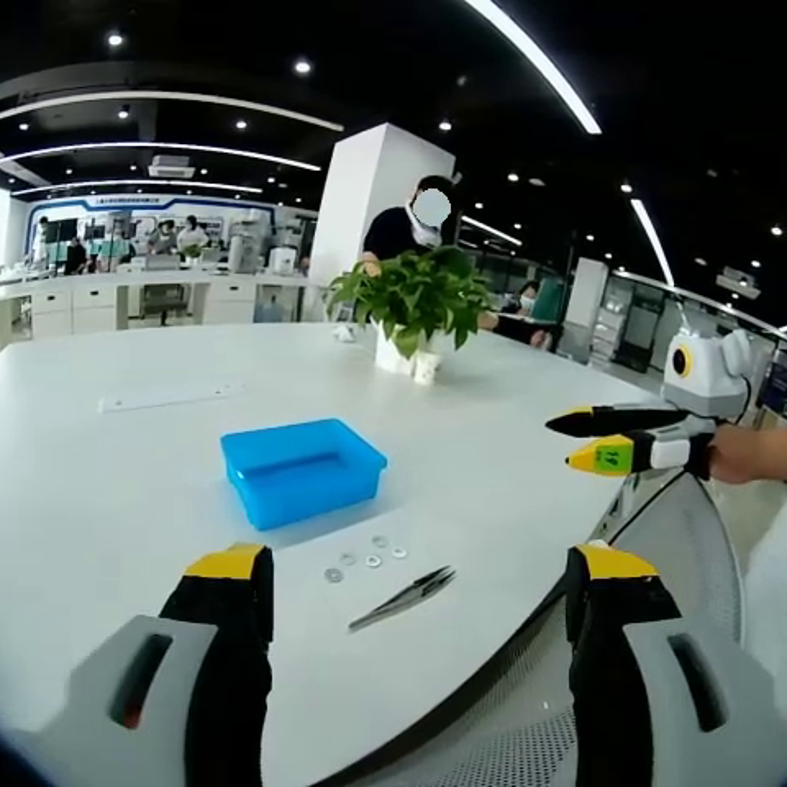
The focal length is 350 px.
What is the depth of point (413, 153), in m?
3.008
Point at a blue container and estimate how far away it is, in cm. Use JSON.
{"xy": [297, 471], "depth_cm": 41.3}
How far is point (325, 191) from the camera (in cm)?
345.1
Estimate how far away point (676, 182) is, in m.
2.307
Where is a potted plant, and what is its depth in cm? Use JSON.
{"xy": [428, 295], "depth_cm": 75.7}
